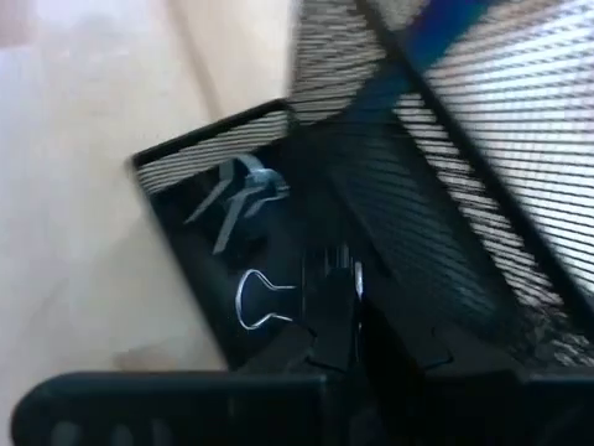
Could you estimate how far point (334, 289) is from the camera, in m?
0.091 m, roughly.
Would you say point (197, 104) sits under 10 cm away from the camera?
nope
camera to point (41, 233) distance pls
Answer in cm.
Its depth is about 14.8 cm.
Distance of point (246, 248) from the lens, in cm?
About 15.1 cm.
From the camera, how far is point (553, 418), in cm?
Looks like 3.5 cm.
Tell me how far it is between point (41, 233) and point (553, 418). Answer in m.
The distance is about 0.161 m.
